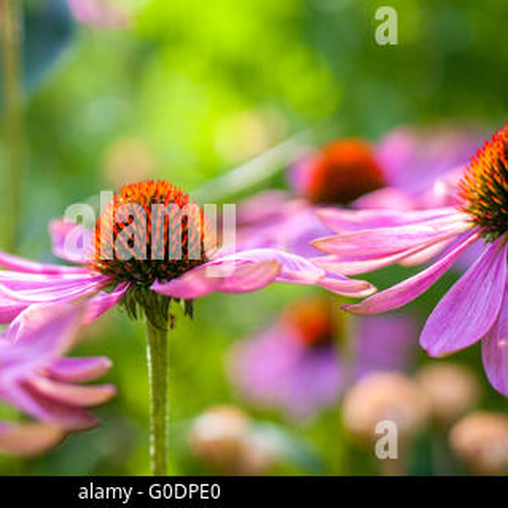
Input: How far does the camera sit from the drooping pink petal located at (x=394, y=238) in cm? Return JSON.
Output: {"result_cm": 32.4}
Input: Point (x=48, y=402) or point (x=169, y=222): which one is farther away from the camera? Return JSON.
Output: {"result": "point (x=169, y=222)"}
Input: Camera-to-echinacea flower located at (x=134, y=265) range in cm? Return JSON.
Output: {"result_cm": 31.9}
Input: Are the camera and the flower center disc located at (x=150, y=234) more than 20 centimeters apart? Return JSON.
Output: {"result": true}
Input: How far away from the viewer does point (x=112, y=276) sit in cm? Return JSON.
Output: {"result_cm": 32.5}
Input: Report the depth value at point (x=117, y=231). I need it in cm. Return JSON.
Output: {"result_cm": 33.1}
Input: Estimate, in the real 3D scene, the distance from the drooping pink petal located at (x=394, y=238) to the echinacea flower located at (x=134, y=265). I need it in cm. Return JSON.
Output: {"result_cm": 6.6}
